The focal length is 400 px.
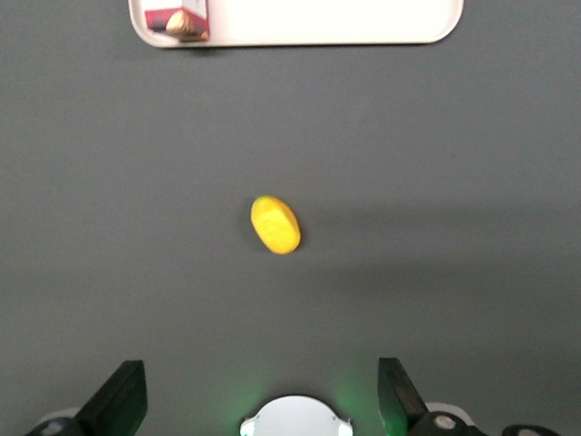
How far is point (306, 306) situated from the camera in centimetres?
59.3

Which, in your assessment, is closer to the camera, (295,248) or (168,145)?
(168,145)

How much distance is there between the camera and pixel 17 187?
551mm

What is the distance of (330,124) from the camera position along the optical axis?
50.8 cm

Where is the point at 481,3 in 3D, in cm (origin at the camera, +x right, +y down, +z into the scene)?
(21.7, -24.3, 46.0)

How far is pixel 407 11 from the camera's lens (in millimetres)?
464

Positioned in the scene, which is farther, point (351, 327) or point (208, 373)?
point (208, 373)

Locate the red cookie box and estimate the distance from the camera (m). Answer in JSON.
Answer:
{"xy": [178, 6], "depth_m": 0.408}

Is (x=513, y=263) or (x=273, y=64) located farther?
(x=513, y=263)

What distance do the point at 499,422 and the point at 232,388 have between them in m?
0.448

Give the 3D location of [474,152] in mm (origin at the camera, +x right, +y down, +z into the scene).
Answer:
(235, -84, 512)

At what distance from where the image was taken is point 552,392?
2.048 feet

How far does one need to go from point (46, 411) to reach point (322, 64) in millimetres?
734

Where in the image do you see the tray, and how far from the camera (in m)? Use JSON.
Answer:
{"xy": [368, 6], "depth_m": 0.464}

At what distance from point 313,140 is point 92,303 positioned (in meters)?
0.418

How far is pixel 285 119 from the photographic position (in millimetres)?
509

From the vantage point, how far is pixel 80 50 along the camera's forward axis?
491mm

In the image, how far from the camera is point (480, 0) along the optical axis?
0.459 metres

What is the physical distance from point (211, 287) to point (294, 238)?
0.517 feet
